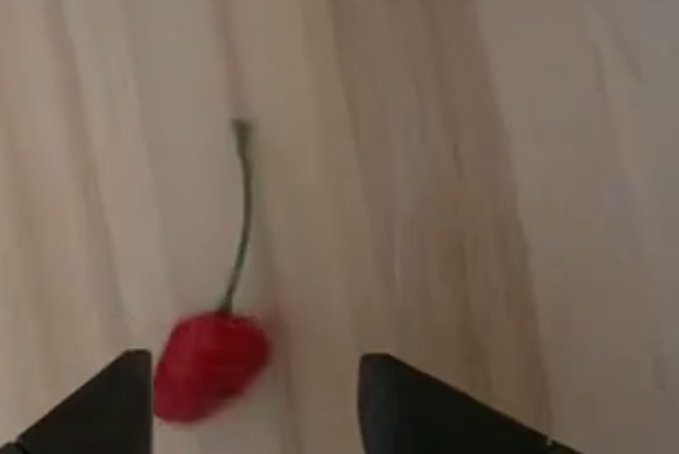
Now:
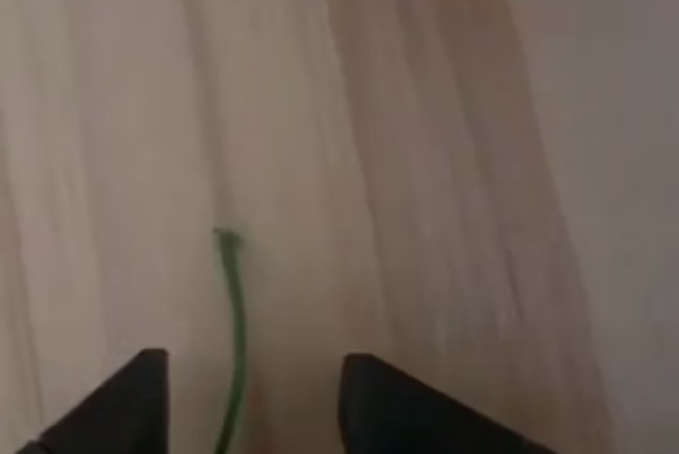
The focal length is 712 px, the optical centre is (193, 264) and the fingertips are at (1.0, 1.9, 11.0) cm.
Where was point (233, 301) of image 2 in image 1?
[245, 179]
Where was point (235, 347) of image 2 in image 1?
[248, 213]
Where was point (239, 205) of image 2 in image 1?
[250, 99]
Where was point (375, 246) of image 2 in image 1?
[352, 134]
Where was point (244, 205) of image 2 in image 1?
[253, 99]
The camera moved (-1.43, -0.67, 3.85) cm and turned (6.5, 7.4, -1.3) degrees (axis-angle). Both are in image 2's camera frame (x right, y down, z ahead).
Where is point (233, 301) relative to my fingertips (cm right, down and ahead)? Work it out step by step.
In image 1: (245, 179)
Lens distortion: small
With the camera's turn undone = (245, 179) rotated by (-6.5, -7.4, 1.3) degrees = (154, 260)
Disparity in x = 154 - 233 = -79 px
Pixels from centre = 154 - 193 = -39 px
Depth = (focal length · move right - pixels from centre · move ahead) / disparity = (712 · (-1.43) - (-39) · 3.85) / (-79) = (-1018.16 - (-150.15)) / (-79) = -868.01 / (-79) = 11.0 cm
Right of the camera = (x - centre x) · depth / focal length = (233 - 193) · 11.0 / 712 = 0.6 cm
Down from the camera = (y - centre y) · depth / focal length = (301 - 264) · 11.0 / 712 = 0.6 cm
Offset = (right, down, depth) - fingertips = (0.6, 0.6, 11.0) - (1.0, 1.9, 11.0) = (-0.4, -1.3, 0.0) cm
Between the fingers? maybe
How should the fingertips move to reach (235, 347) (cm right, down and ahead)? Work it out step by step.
In image 1: (248, 213)
Lens distortion: small
With the camera's turn undone = (248, 213) rotated by (-6.5, -7.4, 1.3) degrees = (156, 294)
Disparity in x = 156 - 235 = -79 px
Pixels from centre = 156 - 193 = -37 px
Depth = (focal length · move right - pixels from centre · move ahead) / disparity = (712 · (-1.43) - (-37) · 3.85) / (-79) = (-1018.16 - (-142.45)) / (-79) = -875.71 / (-79) = 11.1 cm
Right of the camera = (x - centre x) · depth / focal length = (235 - 193) · 11.1 / 712 = 0.7 cm
Down from the camera = (y - centre y) · depth / focal length = (347 - 264) · 11.1 / 712 = 1.3 cm
Offset = (right, down, depth) - fingertips = (0.7, 1.3, 11.1) - (1.0, 1.9, 11.0) = (-0.3, -0.6, 0.1) cm
Between the fingers? yes
